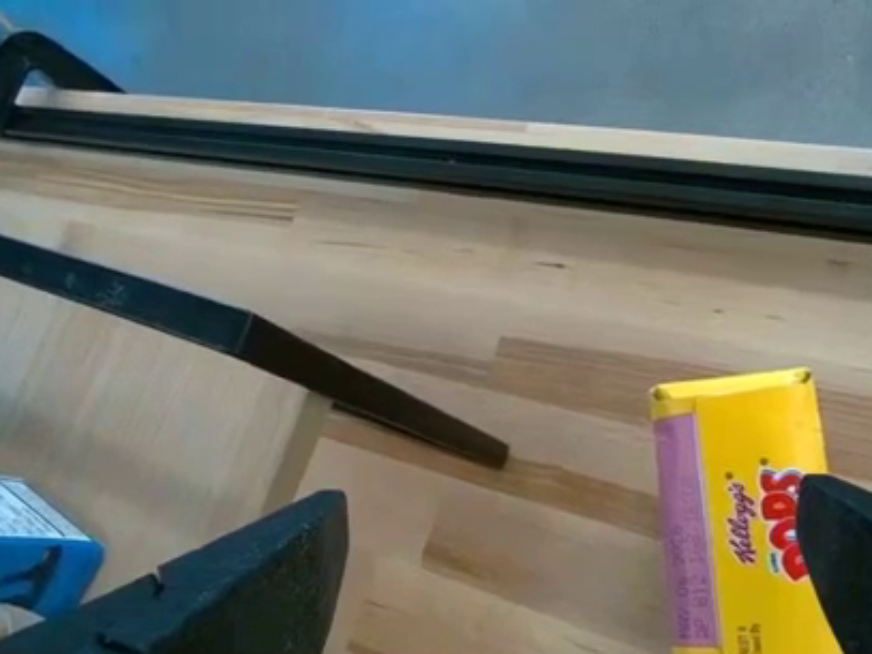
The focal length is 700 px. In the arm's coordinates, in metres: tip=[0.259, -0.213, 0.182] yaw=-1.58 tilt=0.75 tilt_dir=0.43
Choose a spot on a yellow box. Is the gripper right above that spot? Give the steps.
Yellow box: pixel (746, 526)
Going straight down, the gripper lands at: (652, 543)
Error right in the image ≈ 0.023 m
Error up in the image ≈ 0.003 m
Image right, in the arm's axes = (cos(yaw), sin(yaw)) = (cos(-1.58), sin(-1.58)) = (-0.009, -1.000)
Image up, in the arm's axes = (-sin(yaw), cos(yaw)) = (1.000, -0.009)
Move = error right × image right + error up × image up = 0.023 × (-0.009, -1.000) + 0.003 × (1.000, -0.009) = (0.003, -0.023) m
New position = tip + move = (0.259, -0.213) + (0.003, -0.023) = (0.262, -0.236) m
Distance to move = √(0.003² + (-0.023)²) = 0.023 m
Lined up (within 0.02 m)? 0.023 ≥ 0.02, so no
